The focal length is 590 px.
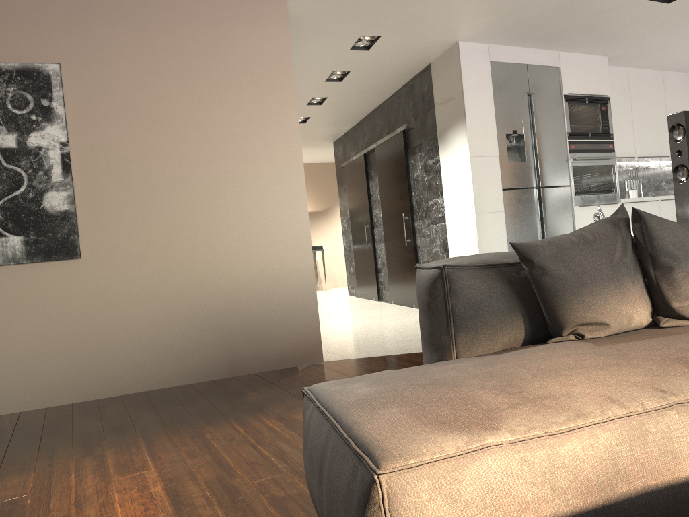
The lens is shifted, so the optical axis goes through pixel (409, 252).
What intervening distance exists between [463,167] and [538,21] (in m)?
1.38

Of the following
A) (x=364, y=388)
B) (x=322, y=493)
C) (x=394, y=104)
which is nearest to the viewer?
(x=322, y=493)

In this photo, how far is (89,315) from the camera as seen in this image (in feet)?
11.7

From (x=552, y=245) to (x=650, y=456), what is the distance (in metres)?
0.77

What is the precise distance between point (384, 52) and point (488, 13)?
1.11 meters

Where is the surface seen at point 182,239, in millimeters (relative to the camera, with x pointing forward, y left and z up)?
(3763, 1443, 85)

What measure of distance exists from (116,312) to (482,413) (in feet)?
10.2

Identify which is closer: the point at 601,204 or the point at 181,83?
the point at 181,83

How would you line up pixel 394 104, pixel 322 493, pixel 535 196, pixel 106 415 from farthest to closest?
pixel 394 104, pixel 535 196, pixel 106 415, pixel 322 493

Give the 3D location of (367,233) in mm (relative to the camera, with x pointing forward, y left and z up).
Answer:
(8225, 582, 260)

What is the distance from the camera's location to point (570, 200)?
5.90 meters

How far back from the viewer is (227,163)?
387 centimetres

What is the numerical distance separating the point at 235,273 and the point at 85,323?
0.91 metres

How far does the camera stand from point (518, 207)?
5.54m

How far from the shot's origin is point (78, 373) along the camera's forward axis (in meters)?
3.55

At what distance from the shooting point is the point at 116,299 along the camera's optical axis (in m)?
3.63

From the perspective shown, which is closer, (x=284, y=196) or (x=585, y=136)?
(x=284, y=196)

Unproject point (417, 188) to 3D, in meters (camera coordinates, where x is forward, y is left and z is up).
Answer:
(6.47, -0.09, 0.70)

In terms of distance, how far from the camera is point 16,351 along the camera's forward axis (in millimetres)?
3439

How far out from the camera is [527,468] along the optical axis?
1082 millimetres

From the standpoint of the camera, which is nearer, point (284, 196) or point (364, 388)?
point (364, 388)

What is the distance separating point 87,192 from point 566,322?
3.08 m

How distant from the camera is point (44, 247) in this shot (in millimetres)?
3470
